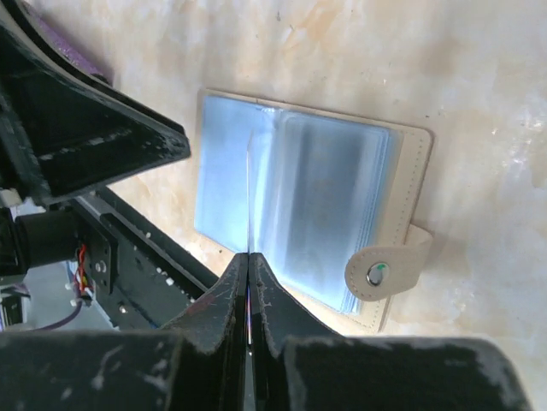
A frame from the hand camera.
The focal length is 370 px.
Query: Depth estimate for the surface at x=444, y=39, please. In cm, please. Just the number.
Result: 14.9
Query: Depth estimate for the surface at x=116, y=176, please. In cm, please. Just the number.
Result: 20.7
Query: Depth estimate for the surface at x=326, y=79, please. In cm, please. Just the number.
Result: 18.8
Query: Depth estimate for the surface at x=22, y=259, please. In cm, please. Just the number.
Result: 38.3
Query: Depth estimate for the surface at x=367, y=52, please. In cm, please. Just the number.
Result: 17.1
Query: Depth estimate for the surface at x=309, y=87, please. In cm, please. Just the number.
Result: 19.6
